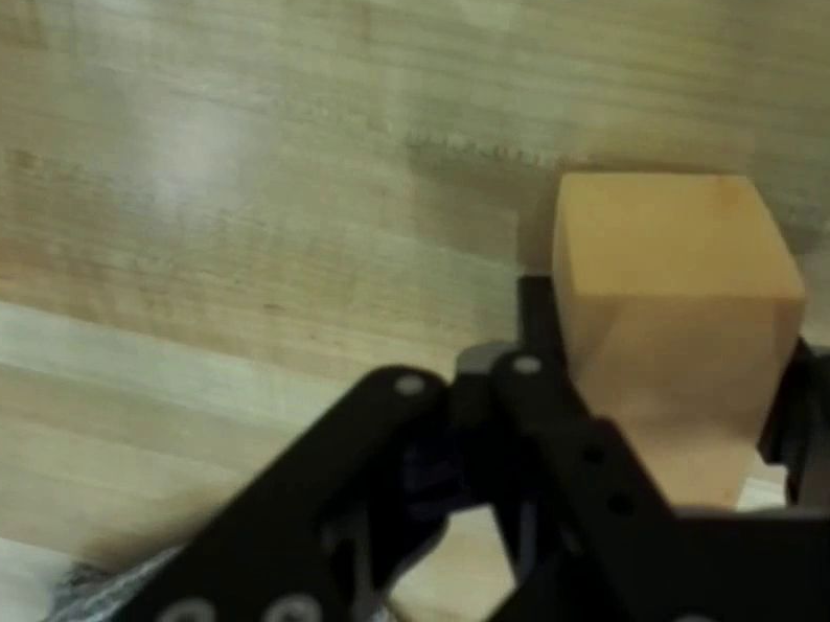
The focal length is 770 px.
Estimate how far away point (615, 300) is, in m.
0.12
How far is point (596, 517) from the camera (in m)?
0.08
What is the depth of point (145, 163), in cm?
17.0
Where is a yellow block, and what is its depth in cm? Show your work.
Pixel: (677, 278)
Opposite edges: (565, 337), (795, 342)
Size in the image = sqrt((795 - 565)**2 + (342 - 337)**2) = 230 px
Actual size ~ 3.8 cm
Depth = focal length * actual size / size in the image = 770 * 3.8 / 230 = 12.7 cm
